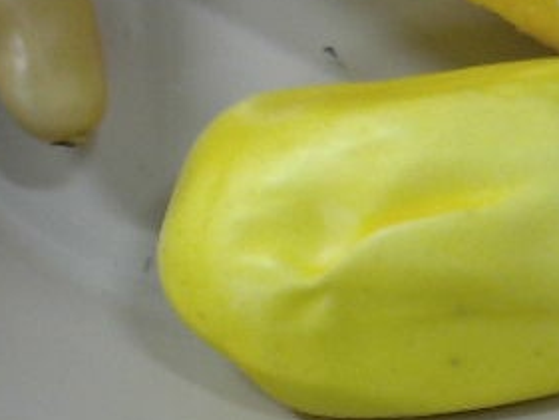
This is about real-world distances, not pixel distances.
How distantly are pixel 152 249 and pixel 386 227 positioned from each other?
0.071 meters

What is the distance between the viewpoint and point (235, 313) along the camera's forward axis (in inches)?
5.41

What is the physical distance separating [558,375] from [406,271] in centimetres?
3.0

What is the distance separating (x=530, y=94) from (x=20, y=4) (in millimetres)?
89

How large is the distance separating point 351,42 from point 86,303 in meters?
0.073

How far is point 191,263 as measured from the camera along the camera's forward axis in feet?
0.466

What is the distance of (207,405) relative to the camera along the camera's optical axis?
0.506 ft

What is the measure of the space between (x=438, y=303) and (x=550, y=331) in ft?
0.057

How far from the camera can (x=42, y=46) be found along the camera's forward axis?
168 mm

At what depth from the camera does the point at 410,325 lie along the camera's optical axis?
0.444 ft

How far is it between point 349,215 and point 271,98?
0.027 meters

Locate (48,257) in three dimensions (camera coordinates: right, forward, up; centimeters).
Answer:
(-4.6, 18.6, -1.0)

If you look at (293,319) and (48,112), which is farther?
(48,112)

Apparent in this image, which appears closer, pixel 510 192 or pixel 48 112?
pixel 510 192

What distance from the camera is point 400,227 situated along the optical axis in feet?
0.426

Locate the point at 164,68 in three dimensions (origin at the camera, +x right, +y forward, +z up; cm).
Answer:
(-2.4, 19.3, 2.9)

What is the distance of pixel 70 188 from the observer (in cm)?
19.2

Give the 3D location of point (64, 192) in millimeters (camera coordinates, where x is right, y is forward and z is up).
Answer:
(-44, 192, 4)

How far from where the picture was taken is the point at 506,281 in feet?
0.430

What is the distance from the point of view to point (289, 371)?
0.139 metres
